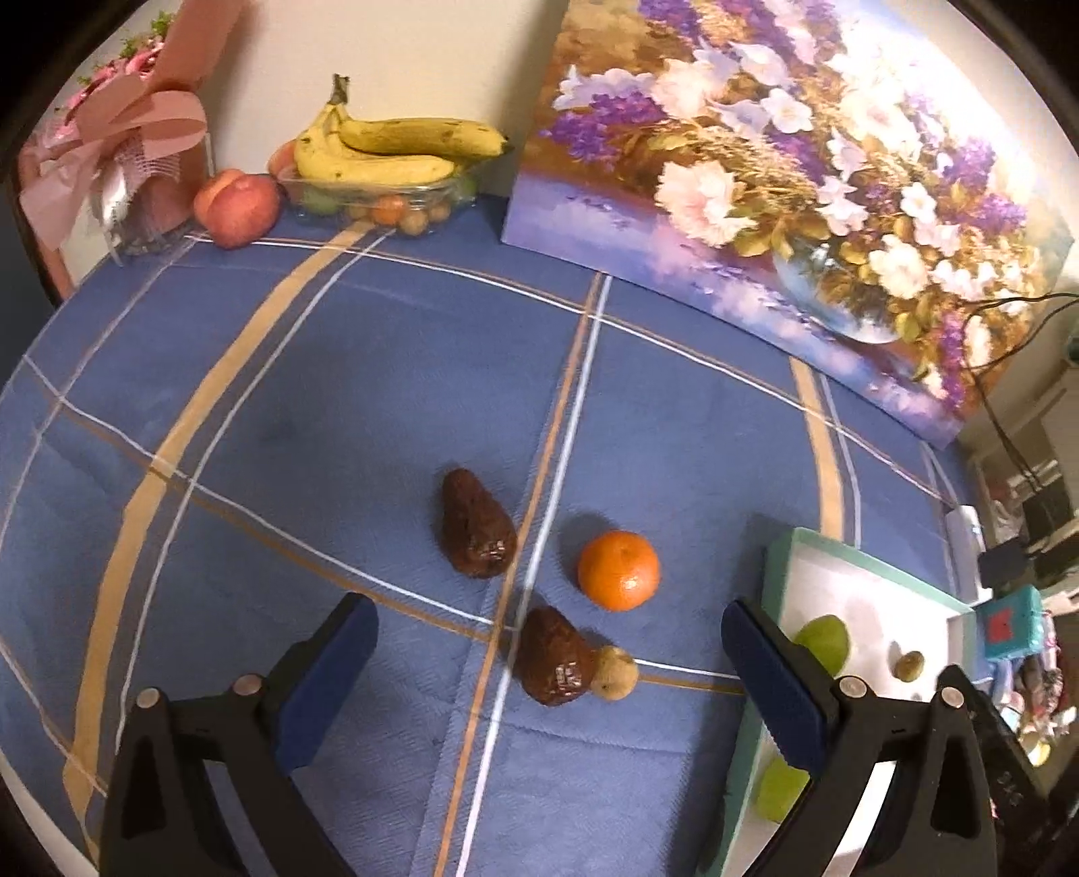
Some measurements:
Tell me how wide the dark brown wrinkled oblong fruit at 477,528 is.
A) 0.011m B) 0.032m C) 0.019m D) 0.056m
=> B
Which one is more distant from the lens: the red apple at 245,208 or the dark brown wrinkled oblong fruit at 477,528?
A) the red apple B) the dark brown wrinkled oblong fruit
=> A
Is the small round orange tangerine at 620,564 small enough across to fit a 0.02m opening?
A) No B) Yes
=> A
